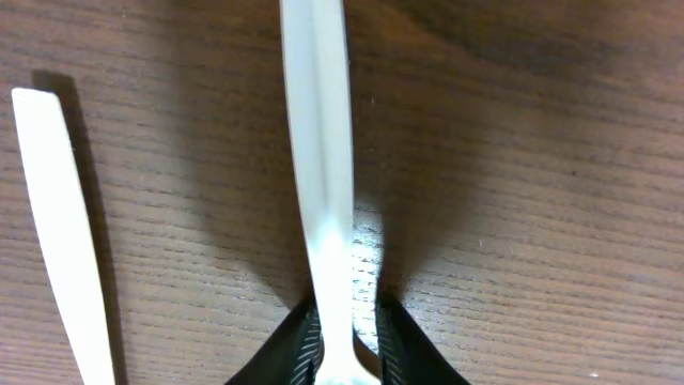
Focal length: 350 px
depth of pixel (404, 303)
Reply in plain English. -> As far as I can tell, pixel (404, 303) is 0.094 metres from the camera.
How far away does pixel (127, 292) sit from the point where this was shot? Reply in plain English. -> Pixel (127, 292) lies at roughly 0.092 metres from the camera.
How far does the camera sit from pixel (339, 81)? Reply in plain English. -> The distance between the lens and pixel (339, 81) is 0.065 metres.
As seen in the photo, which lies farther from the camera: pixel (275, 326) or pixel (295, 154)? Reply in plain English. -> Comparing how far pixel (275, 326) and pixel (295, 154) are from the camera, the farther is pixel (275, 326).
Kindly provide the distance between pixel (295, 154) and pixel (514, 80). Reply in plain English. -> The distance of pixel (295, 154) from pixel (514, 80) is about 0.045 metres.
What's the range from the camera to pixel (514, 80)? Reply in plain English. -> The camera is separated from pixel (514, 80) by 0.067 metres.
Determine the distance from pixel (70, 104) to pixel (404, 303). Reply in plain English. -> The segment joining pixel (70, 104) and pixel (404, 303) has a length of 0.089 metres.
